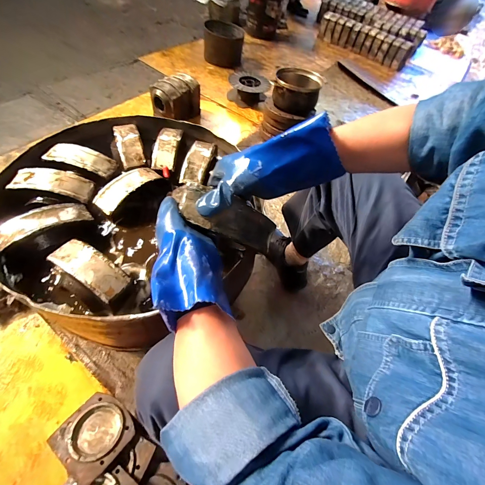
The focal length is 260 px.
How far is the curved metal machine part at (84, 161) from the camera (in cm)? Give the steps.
Opposite edges: (49, 149), (117, 169)
True size: about 17.1 cm
Apparent size = sqrt((117 - 49)^2 + (169 - 149)^2) = 71 px
Depth = focal length * true size / apparent size = 260 * 17.1 / 71 = 62.6 cm
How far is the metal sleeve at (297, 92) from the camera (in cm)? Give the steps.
Opposite edges: (273, 82), (319, 94)
True size: about 21.1 cm
Apparent size = sqrt((319 - 273)^2 + (94 - 82)^2) = 48 px
Depth = focal length * true size / apparent size = 260 * 21.1 / 48 = 114.3 cm
